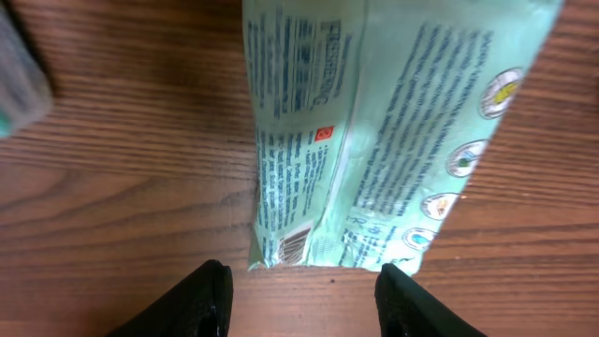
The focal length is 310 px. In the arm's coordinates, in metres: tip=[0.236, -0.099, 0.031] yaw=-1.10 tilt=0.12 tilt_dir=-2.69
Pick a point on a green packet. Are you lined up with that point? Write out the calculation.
Green packet: pixel (25, 96)
Going straight down, the gripper lands at: (298, 195)
Gap right in the picture ≈ -0.081 m
Gap up in the picture ≈ 0.048 m
Picture right, in the arm's axes = (cos(yaw), sin(yaw)) = (cos(-1.10), sin(-1.10)) = (0.454, -0.891)
Picture up, in the arm's axes = (-sin(yaw), cos(yaw)) = (0.891, 0.454)
Move = gap right * picture right + gap up * picture up = -0.081 * (0.454, -0.891) + 0.048 * (0.891, 0.454) = (0.006, 0.094) m
Goal = tip + move = (0.236, -0.099) + (0.006, 0.094) = (0.242, -0.005) m
Length of the move = sqrt(0.006^2 + 0.094^2) = 0.094 m
Lined up (within 0.02 m)? 0.094 >= 0.02, so no
